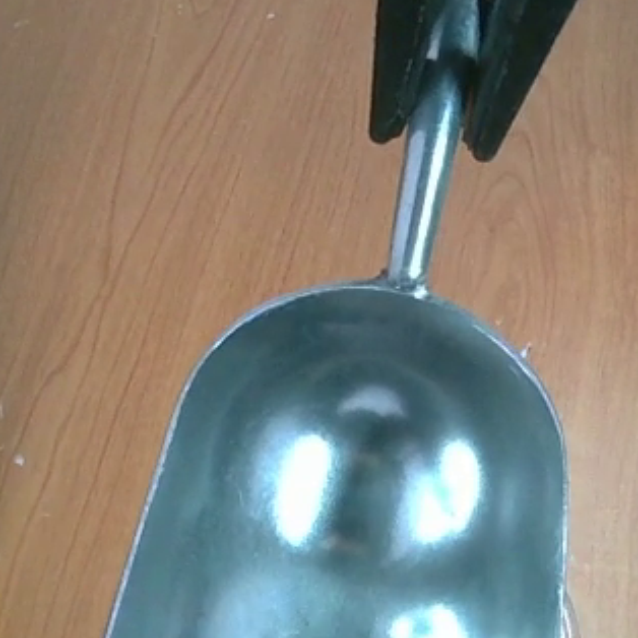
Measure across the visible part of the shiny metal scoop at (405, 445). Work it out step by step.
Physical size ≈ 6.2 cm
Edges: (167, 443), (561, 447)
Size in the image = √((561 − 167)² + (447 − 443)²) = 394 px
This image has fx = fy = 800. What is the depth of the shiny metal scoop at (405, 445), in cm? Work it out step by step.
Distance from the camera = focal length × physical size / size in the image = 800 × 6.2 / 394 = 12.6 cm
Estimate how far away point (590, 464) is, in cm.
37.0
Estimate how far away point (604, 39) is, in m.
0.465
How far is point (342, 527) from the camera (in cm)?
13.5
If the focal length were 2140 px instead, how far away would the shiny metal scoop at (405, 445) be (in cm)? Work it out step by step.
Distance from the camera = focal length × physical size / size in the image = 2140 × 6.2 / 394 = 33.7 cm
